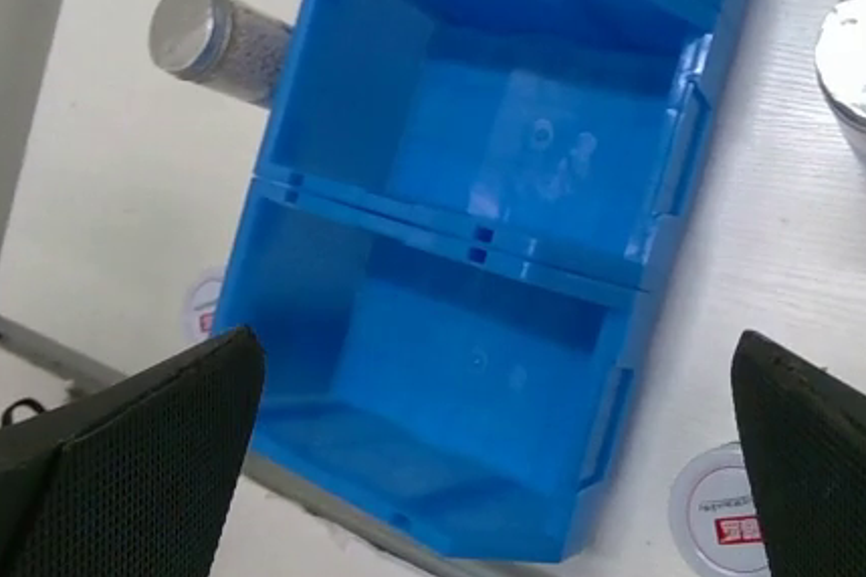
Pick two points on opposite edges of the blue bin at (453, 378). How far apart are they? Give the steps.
Physical size ≈ 14.8 cm
Edges: (376, 514), (456, 241)
Size in pixels = √((456 - 376)² + (514 - 241)²) = 284 px
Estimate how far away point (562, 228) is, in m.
0.499
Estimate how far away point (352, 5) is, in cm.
49.0
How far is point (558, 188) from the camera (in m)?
0.504
